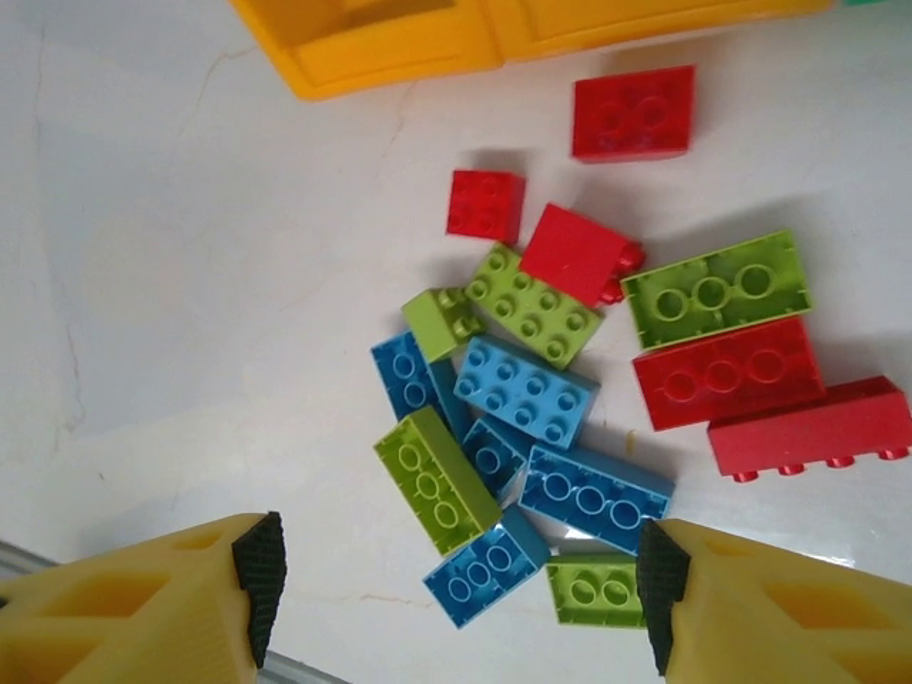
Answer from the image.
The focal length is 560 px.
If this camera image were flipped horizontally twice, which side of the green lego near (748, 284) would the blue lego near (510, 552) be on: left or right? left
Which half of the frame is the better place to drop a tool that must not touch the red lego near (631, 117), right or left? left
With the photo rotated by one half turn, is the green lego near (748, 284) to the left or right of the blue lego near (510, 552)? left
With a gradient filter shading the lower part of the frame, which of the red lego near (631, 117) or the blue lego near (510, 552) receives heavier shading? the blue lego
